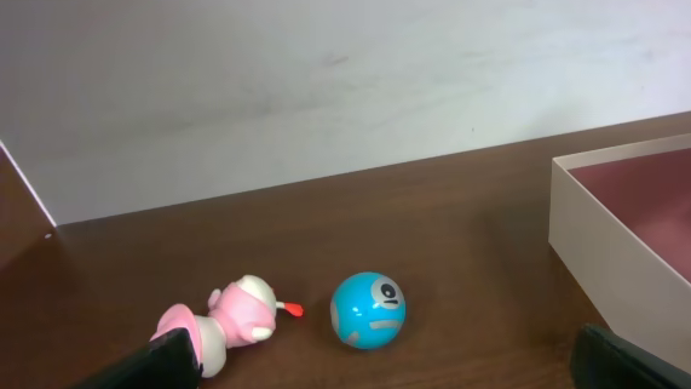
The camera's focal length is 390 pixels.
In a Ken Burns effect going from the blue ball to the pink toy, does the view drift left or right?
left
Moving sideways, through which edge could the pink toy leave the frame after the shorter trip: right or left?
left
